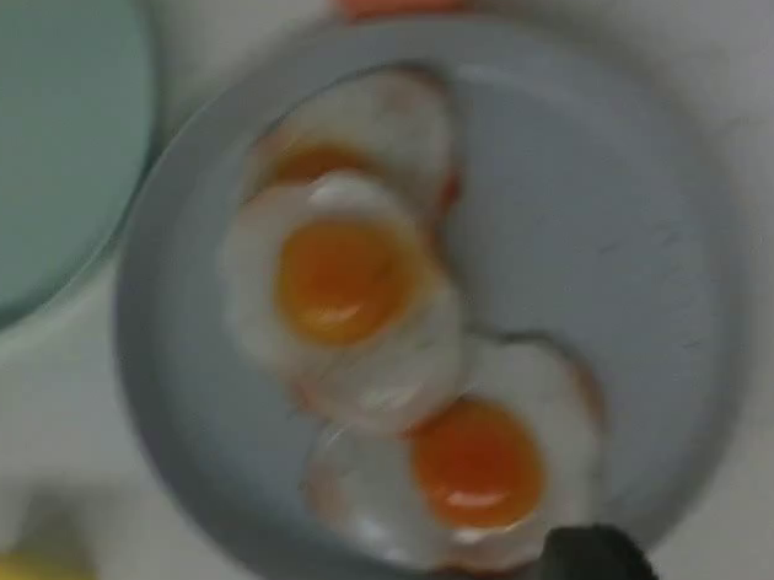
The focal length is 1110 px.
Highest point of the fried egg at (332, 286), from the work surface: 25 mm.
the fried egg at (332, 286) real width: 62 mm.
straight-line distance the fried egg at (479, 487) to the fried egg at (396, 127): 112 mm.
